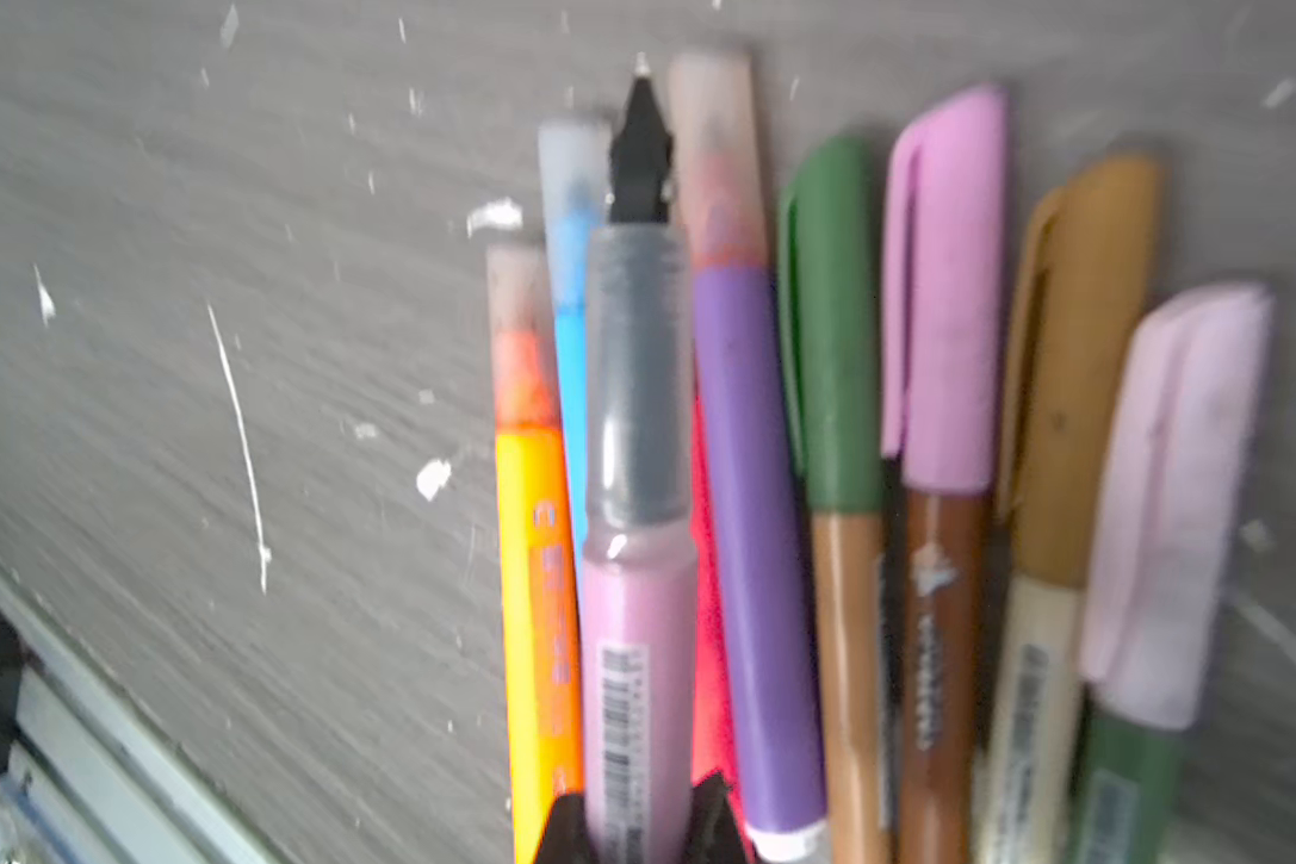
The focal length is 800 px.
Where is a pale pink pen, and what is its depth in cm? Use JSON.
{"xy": [642, 578], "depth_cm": 7.6}
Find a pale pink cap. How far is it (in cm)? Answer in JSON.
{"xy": [952, 155], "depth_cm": 12.5}
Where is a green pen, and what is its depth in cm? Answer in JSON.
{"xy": [1198, 349], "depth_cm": 10.9}
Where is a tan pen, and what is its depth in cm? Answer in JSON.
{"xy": [1079, 299], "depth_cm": 11.7}
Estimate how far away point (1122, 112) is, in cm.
12.3
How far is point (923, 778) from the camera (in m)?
0.131
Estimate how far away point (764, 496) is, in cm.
14.3
